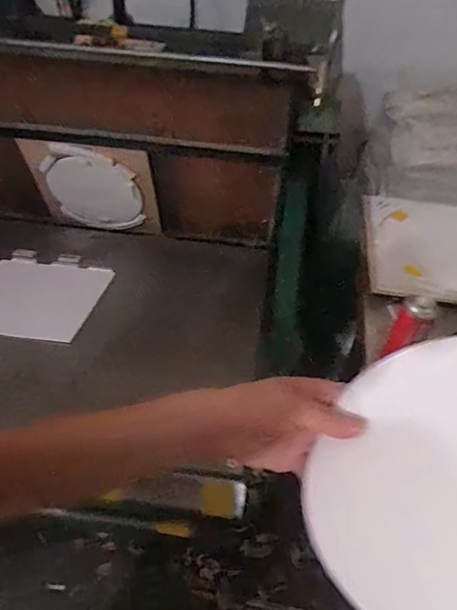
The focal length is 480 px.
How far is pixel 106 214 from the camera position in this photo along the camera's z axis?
1313mm

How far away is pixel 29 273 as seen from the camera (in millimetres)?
1081

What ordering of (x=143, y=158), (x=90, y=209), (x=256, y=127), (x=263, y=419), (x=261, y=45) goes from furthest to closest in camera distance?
(x=90, y=209) > (x=143, y=158) > (x=256, y=127) > (x=261, y=45) > (x=263, y=419)

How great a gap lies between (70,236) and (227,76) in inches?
23.79

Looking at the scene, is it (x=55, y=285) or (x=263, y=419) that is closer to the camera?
(x=263, y=419)

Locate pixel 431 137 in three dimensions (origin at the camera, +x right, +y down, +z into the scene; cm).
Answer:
(76.2, -63.1, 181.5)

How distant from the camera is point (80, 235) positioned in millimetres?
1267

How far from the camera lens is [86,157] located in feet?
3.705

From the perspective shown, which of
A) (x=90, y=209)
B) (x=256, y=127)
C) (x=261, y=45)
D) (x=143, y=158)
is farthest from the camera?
(x=90, y=209)

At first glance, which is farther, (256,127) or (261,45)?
(256,127)

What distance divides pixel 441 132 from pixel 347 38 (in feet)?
2.487

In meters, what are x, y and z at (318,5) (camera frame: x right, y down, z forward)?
(0.224, -0.746, 1.202)

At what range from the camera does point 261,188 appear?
1190mm

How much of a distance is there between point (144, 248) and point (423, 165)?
1.225 meters

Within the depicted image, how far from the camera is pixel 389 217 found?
3.962 feet

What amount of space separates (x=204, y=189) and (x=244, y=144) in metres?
0.167

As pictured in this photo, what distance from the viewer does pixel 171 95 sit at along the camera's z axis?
2.987ft

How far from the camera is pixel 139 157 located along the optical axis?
112.7cm

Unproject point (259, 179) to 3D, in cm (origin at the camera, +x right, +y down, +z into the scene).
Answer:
(7.5, -30.4, 116.7)

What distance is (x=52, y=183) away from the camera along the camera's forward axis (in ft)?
4.014

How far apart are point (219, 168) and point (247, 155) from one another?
87 mm

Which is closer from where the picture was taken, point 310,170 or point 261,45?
point 261,45

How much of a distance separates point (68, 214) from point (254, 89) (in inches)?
26.80
